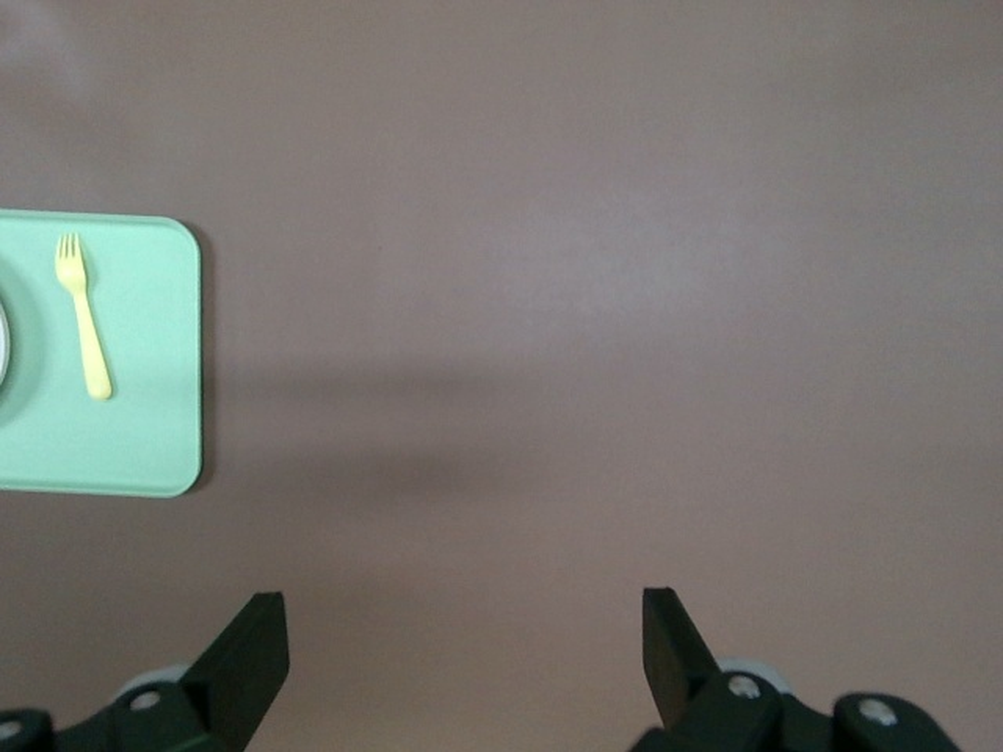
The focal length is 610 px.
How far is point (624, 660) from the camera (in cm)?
60.3
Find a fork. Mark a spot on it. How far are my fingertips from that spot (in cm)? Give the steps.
Where the fingertips would meet: at (465, 599), depth ≈ 16.4 cm
Fork: at (85, 314), depth ≈ 57.2 cm
Forward = object depth − fingertip depth = 57.2 − 16.4 = 40.8 cm
Right of the fingertips ≈ -38.9 cm
Down from the fingertips ≈ -12.1 cm
Distance = √(forward² + right² + down²) = √(40.8² + (-38.9)² + (-12.1)²) = 57.7 cm
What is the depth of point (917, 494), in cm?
58.0
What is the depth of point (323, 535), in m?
0.595
